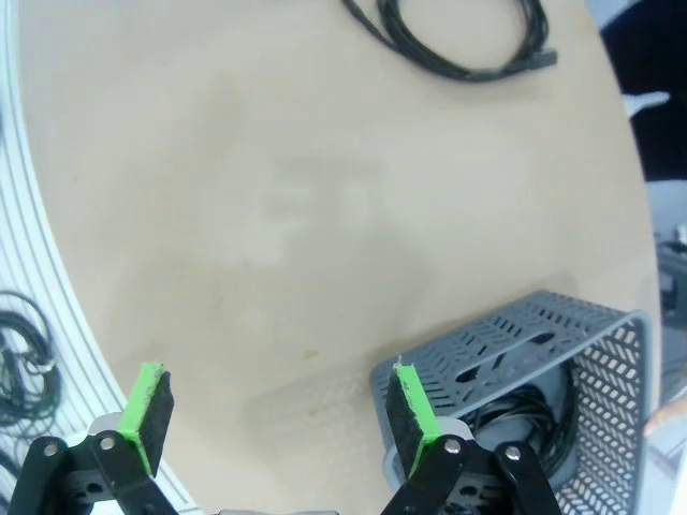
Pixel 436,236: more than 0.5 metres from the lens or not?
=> No.
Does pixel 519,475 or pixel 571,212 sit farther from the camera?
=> Pixel 571,212 is further.
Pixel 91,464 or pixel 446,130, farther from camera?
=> Pixel 446,130 is deeper.
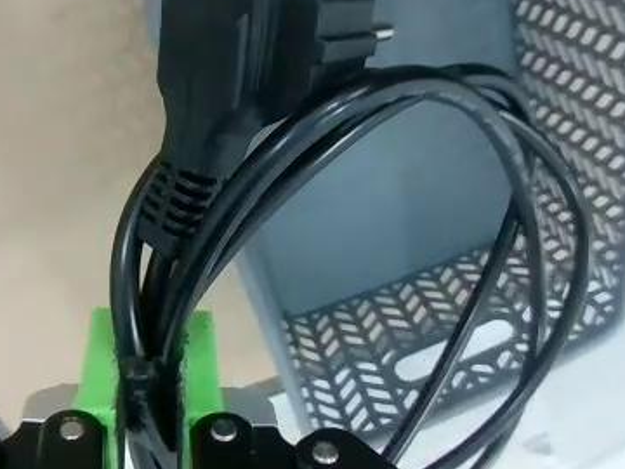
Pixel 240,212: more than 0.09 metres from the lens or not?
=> Yes.
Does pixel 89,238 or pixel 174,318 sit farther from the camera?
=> Pixel 89,238 is further.
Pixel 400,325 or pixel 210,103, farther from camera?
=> Pixel 400,325 is deeper.
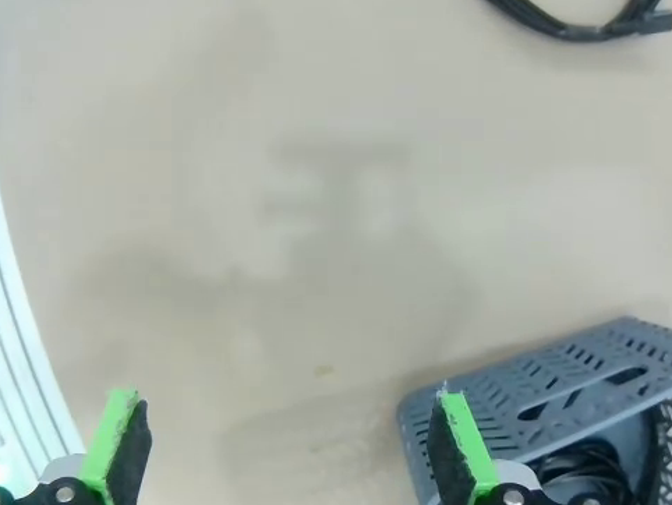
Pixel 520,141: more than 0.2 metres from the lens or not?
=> Yes.
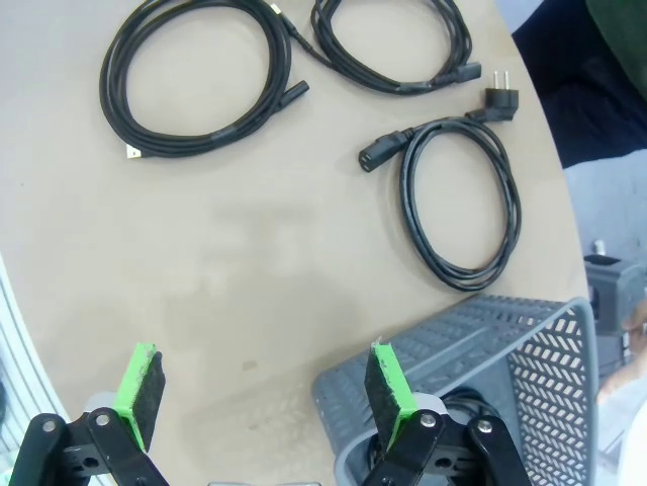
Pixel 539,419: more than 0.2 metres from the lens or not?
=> Yes.
